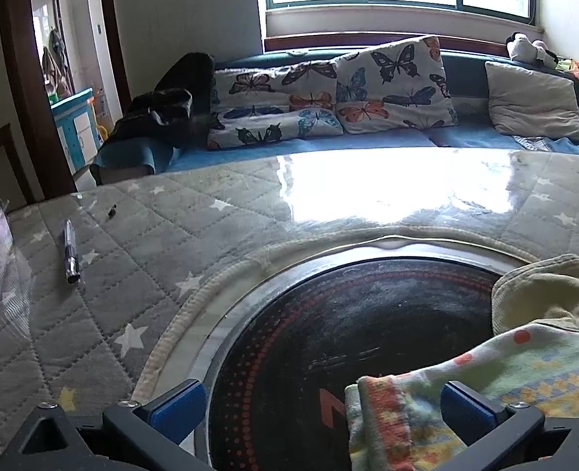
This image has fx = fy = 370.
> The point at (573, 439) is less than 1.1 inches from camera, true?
Nope.
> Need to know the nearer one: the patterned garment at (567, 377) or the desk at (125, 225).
The patterned garment.
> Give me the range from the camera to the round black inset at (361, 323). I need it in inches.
8.3 inches.
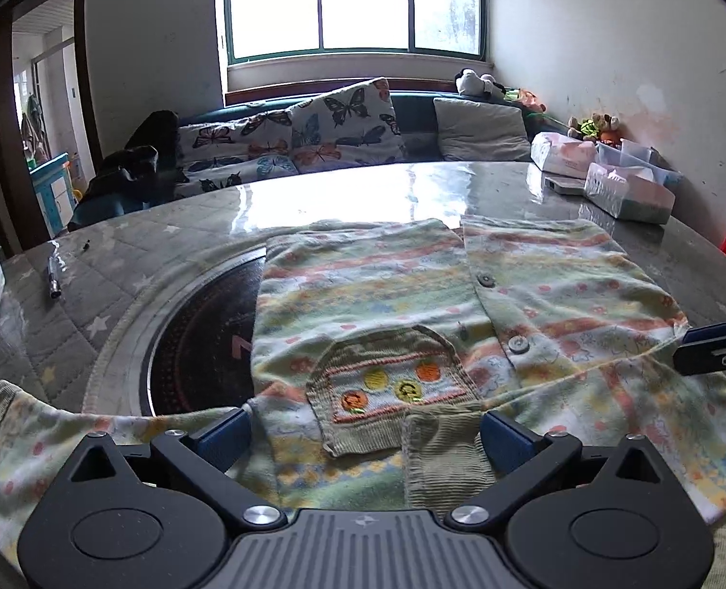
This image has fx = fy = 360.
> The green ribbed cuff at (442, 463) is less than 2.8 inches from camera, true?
Nope.
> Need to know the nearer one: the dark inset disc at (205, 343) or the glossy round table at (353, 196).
The dark inset disc.
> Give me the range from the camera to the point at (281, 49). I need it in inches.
84.9 inches.
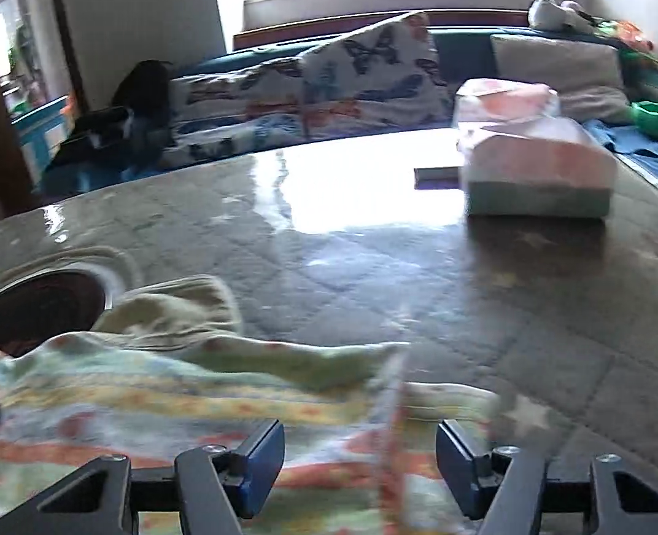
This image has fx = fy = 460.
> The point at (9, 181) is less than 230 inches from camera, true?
Yep.
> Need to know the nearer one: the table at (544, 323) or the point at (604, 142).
The table at (544, 323).
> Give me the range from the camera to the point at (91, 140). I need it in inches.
55.4 inches.
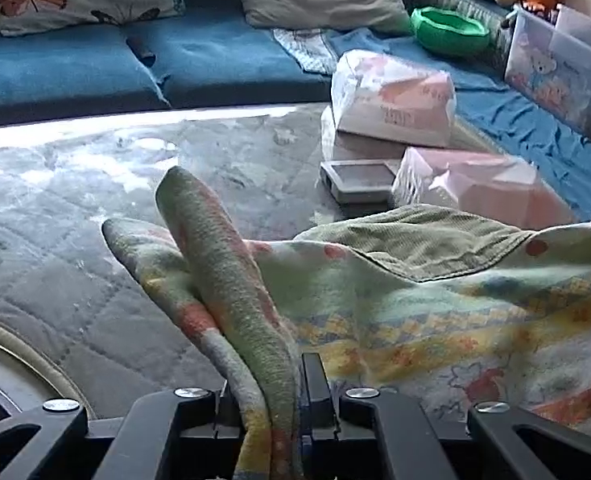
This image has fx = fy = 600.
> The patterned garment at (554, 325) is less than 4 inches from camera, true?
Nope.
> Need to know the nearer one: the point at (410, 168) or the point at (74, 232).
The point at (74, 232).
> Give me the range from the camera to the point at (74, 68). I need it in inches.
51.7 inches.
